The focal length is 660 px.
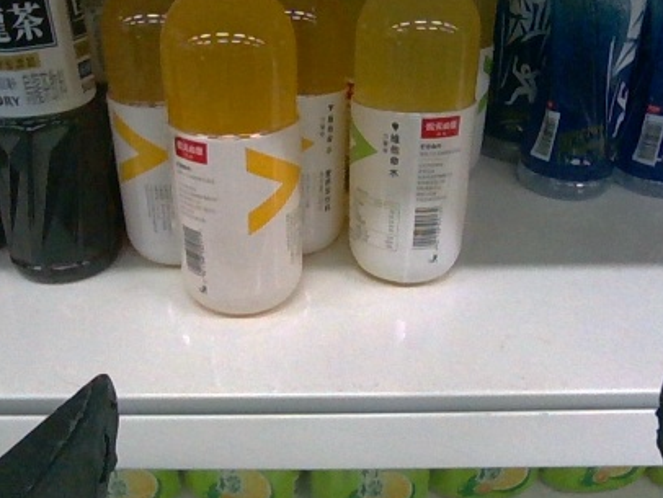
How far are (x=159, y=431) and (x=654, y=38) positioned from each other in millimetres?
404

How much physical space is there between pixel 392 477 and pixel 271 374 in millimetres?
233

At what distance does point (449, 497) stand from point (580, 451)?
0.272 metres

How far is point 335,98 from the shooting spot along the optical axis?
353 millimetres

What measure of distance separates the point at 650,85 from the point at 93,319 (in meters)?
0.399

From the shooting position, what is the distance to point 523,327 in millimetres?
342

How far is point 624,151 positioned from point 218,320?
333mm

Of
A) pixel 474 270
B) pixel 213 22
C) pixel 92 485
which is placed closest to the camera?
pixel 92 485

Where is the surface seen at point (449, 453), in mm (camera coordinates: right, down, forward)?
(55, 95, 301)

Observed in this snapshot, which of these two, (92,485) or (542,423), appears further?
(542,423)

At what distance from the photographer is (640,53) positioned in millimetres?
455

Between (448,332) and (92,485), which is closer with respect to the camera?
(92,485)

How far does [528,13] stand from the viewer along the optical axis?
479mm

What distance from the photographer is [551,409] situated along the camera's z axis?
0.301 meters

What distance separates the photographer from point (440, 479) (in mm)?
538

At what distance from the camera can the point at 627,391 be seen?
30.1cm

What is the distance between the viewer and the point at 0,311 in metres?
0.348

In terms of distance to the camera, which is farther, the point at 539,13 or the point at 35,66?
the point at 539,13

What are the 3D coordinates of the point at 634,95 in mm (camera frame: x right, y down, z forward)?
(218, -110, 469)

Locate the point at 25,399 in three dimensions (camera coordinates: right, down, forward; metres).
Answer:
(-0.140, 0.069, 0.295)

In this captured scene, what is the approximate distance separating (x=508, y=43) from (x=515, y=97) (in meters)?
0.042

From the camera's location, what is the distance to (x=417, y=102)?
318 mm

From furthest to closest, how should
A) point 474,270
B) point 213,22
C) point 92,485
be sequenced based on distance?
1. point 474,270
2. point 213,22
3. point 92,485
